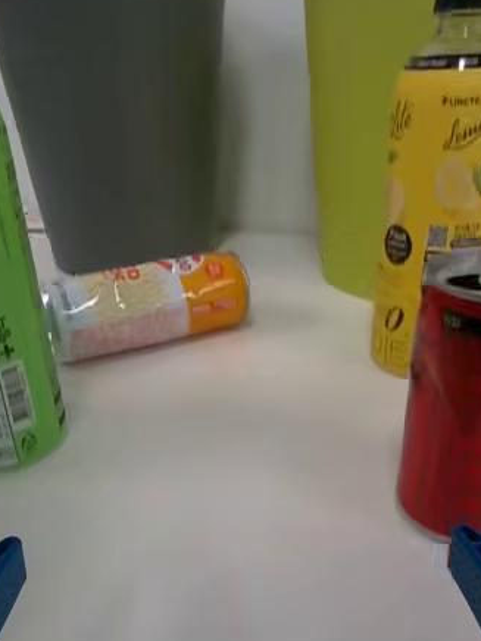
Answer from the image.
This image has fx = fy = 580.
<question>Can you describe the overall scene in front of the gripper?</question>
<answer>Several drink cans and a yellow-labeled bottle rest on a white surface. Behind them are a dark gray bin-like container and a lime-green one, with a pale wall in the background.</answer>
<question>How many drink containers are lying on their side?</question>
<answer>One drink container is lying on its side.</answer>
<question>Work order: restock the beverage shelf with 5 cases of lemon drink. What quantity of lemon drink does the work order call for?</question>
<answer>5 cases</answer>
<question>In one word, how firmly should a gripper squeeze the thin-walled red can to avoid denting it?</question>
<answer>Gently</answer>
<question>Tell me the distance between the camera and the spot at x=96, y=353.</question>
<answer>36.6 cm from the camera.</answer>
